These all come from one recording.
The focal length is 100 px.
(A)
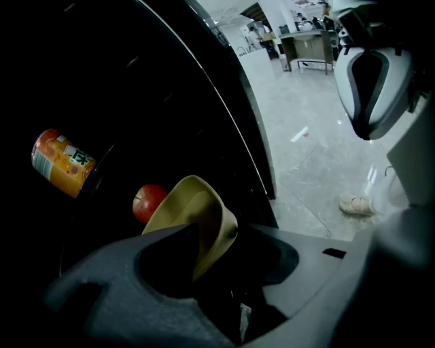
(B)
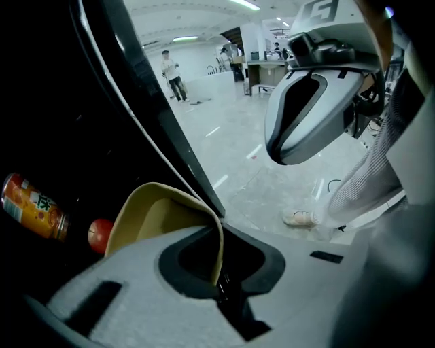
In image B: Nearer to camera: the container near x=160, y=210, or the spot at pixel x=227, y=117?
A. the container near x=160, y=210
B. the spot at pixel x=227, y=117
A. the container near x=160, y=210
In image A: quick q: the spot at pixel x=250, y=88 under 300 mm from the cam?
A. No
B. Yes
B. Yes
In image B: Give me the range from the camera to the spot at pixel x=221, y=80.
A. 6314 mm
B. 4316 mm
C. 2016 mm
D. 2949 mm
C. 2016 mm
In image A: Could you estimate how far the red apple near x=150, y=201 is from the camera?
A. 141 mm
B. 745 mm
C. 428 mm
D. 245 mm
A. 141 mm
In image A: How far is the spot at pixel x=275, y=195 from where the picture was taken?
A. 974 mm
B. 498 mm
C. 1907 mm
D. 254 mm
B. 498 mm
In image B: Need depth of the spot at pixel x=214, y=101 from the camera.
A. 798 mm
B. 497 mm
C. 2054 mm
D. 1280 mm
C. 2054 mm
